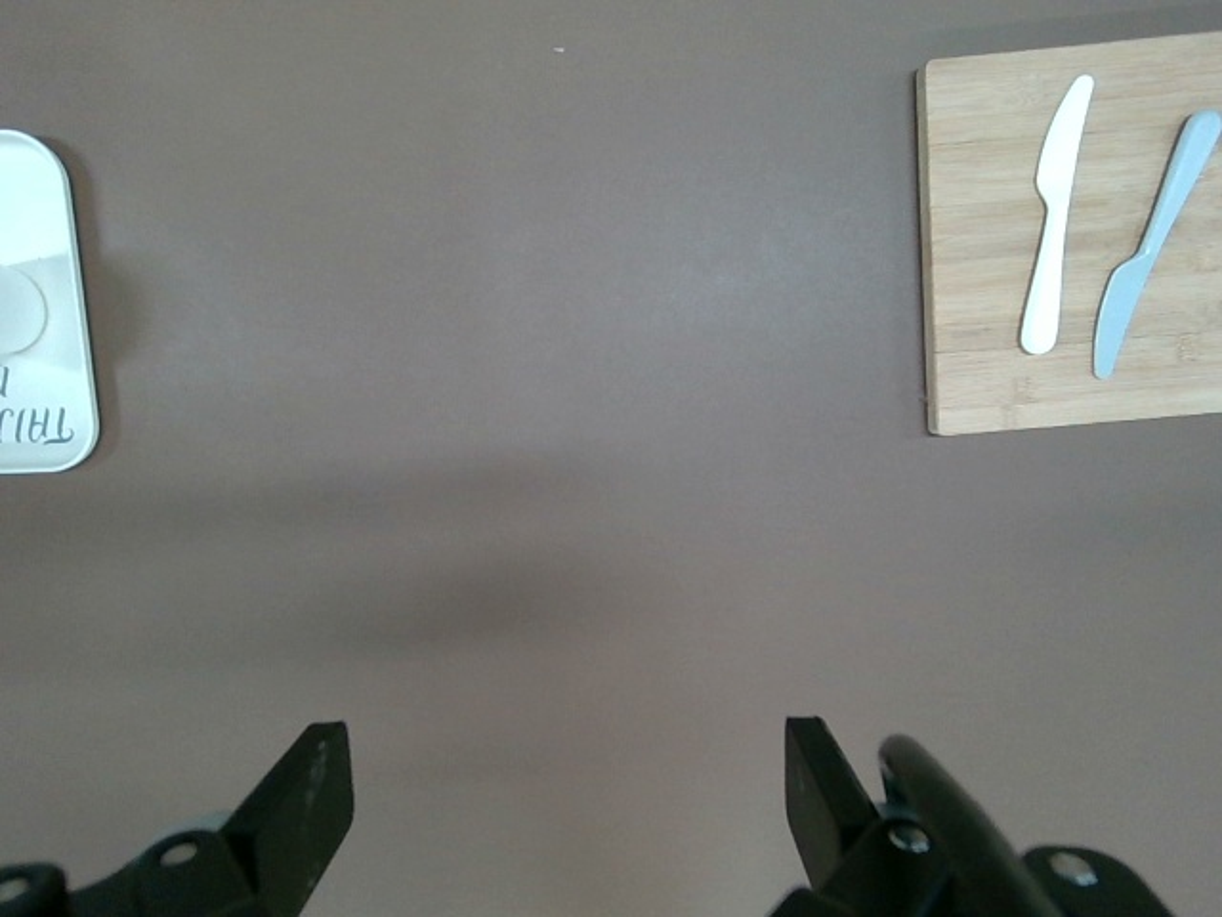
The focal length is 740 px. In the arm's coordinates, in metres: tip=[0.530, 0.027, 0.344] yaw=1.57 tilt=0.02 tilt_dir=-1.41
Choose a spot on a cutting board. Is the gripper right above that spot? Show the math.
Cutting board: pixel (974, 287)
Where the gripper would land: (604, 488)
Gap right in the image ~ 0.244 m
Gap up in the image ~ 0.131 m
Image right, in the arm's axes = (cos(yaw), sin(yaw)) = (cos(1.57), sin(1.57)) = (0.001, 1.000)
Image up, in the arm's axes = (-sin(yaw), cos(yaw)) = (-1.000, 0.001)
Move = gap right * image right + gap up * image up = 0.244 * (0.001, 1.000) + 0.131 * (-1.000, 0.001) = (-0.131, 0.244) m
Target = tip + move = (0.530, 0.027) + (-0.131, 0.244) = (0.399, 0.271) m
Length of the move = sqrt((-0.131)**2 + 0.244**2) = 0.277 m
Lined up (within 0.02 m)? 0.277 >= 0.02, so no
